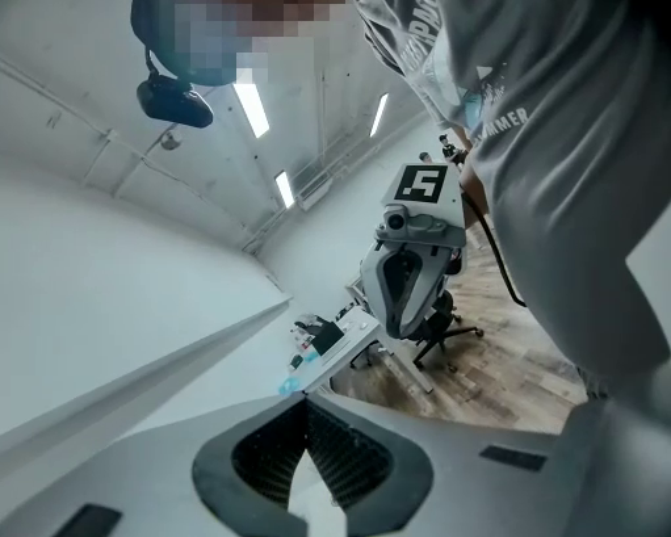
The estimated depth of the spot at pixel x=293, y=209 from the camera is 452 cm.
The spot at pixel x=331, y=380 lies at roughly 260 cm from the camera.
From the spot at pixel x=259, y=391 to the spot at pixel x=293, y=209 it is 407 cm.
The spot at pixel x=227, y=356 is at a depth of 121 cm.
